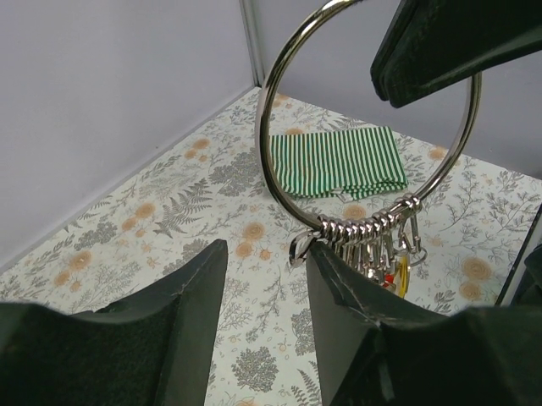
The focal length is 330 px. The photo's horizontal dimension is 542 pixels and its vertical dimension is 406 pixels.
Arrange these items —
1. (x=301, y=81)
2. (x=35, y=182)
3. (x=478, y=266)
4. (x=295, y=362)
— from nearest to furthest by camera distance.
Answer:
1. (x=295, y=362)
2. (x=478, y=266)
3. (x=35, y=182)
4. (x=301, y=81)

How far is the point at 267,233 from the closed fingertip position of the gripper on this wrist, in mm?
439

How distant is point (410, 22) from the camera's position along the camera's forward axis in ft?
0.327

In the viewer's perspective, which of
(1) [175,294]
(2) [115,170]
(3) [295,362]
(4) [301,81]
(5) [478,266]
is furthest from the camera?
(4) [301,81]

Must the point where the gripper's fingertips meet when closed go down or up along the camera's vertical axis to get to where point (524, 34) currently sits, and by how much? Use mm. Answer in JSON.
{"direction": "up", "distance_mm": 71}

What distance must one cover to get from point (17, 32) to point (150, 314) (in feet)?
2.148

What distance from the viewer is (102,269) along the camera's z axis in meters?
0.586

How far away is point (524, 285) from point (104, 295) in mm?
641

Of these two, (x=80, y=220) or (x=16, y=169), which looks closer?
(x=16, y=169)

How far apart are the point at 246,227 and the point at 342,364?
0.521 m

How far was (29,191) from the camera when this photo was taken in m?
0.621

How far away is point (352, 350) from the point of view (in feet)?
0.244

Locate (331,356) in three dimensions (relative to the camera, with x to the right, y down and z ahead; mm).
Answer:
(18, 45, 99)

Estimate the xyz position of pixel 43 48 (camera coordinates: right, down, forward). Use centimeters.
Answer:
(-38.5, -26.7, 54.6)

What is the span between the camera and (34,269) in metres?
0.608

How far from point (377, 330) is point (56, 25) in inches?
27.59

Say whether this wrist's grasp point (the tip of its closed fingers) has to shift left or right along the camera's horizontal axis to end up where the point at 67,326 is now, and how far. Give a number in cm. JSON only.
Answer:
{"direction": "left", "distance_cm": 2.2}

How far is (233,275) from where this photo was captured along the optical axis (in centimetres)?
54.1

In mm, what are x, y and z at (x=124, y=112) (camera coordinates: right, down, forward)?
(-318, -205, 701)

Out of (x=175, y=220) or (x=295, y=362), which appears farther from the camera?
(x=175, y=220)

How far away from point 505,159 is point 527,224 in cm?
18.5

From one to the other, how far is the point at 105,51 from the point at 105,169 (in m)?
0.243

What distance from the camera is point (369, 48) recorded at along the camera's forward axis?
2.259 ft

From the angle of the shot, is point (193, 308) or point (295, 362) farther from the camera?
point (295, 362)

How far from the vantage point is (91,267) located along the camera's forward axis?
0.592m

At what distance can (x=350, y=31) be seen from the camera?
0.692 metres

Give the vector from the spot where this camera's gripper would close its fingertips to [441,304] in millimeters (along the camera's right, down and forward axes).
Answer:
(243, 119, 313)
